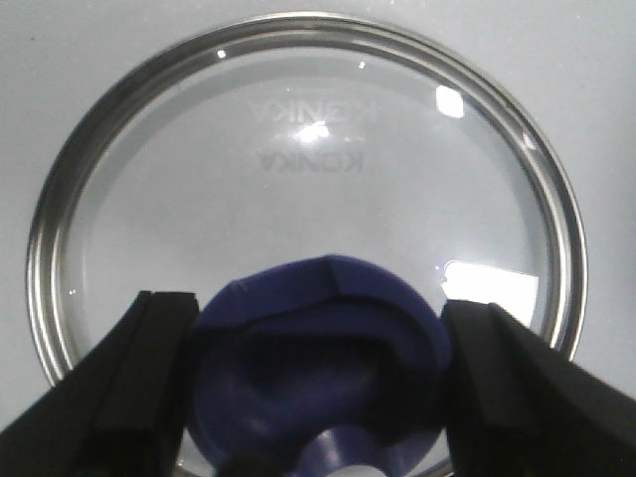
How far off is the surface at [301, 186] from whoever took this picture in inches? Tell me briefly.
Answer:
6.3 inches.
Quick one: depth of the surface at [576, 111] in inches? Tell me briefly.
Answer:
Somewhere near 6.1 inches.
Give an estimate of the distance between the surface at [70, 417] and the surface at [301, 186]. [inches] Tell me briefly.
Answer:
About 4.1 inches.
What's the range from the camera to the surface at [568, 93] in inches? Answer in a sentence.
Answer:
The depth is 6.1 inches.
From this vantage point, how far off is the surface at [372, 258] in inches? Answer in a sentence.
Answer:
I'd estimate 6.5 inches.
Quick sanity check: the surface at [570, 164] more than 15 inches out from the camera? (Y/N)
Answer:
N
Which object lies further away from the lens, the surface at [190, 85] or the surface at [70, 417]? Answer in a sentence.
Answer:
That would be the surface at [190, 85].
